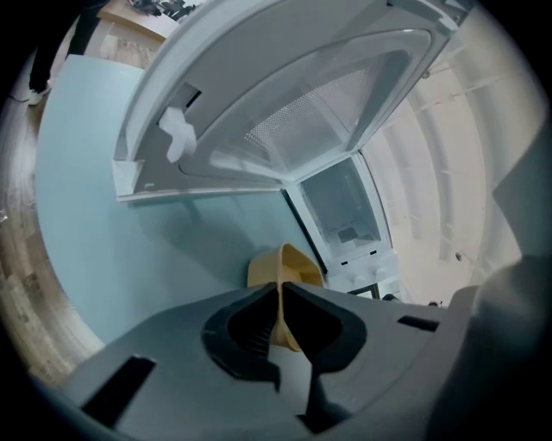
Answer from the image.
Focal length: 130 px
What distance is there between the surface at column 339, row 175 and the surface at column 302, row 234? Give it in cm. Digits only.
33.1
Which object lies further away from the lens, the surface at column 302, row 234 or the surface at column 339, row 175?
surface at column 339, row 175
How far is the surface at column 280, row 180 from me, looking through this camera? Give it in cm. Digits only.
26.3
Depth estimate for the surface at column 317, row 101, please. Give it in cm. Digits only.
8.1
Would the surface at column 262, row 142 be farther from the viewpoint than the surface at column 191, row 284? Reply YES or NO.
YES
